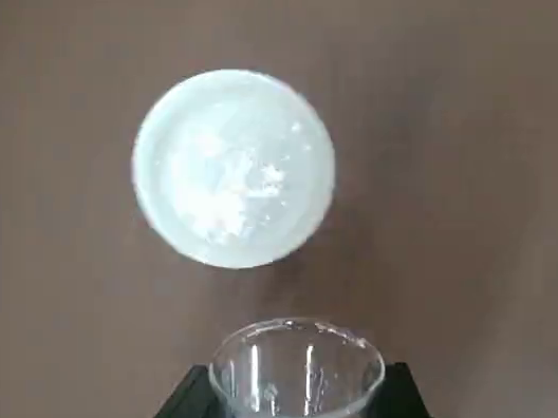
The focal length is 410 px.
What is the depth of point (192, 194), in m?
0.260
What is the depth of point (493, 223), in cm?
32.6
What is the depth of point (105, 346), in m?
0.299
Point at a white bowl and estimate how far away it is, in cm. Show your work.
Location: (235, 155)
Opposite edges: (132, 168), (334, 168)
Size in pixels = 334 - 132 = 202 px
Physical size: about 12.0 cm
Depth = focal length * physical size / size in pixels = 410 * 12.0 / 202 = 24.4 cm
